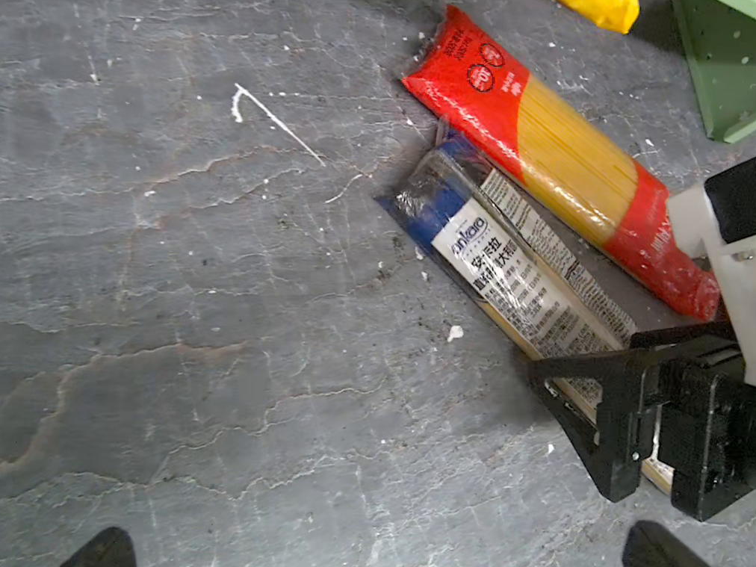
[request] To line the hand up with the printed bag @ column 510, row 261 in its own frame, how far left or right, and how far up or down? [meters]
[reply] 0.083 m to the right, 0.044 m down
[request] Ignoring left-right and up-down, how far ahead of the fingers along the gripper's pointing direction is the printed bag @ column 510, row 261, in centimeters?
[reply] about 21.9 cm
